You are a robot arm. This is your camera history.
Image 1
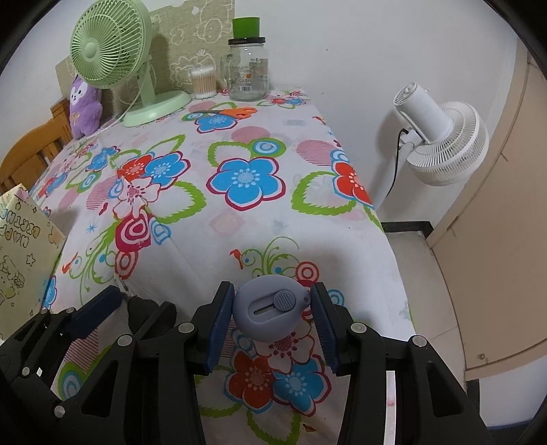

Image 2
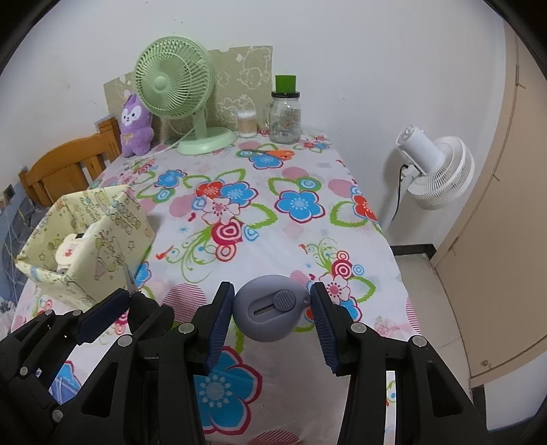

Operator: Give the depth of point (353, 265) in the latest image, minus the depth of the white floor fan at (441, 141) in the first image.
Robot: -10.8 cm.
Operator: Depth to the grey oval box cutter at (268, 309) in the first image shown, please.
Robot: 11.1 cm.
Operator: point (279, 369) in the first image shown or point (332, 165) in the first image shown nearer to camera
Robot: Point (279, 369) in the first image shown.
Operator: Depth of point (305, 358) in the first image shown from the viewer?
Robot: 11.5 cm.
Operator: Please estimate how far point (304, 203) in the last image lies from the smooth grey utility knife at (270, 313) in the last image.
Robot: 25.7 cm.
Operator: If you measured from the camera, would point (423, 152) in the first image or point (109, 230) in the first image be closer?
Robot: Point (109, 230) in the first image.
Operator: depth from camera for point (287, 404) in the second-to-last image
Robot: 9.7 cm.
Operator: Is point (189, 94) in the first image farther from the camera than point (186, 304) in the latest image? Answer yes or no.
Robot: Yes.
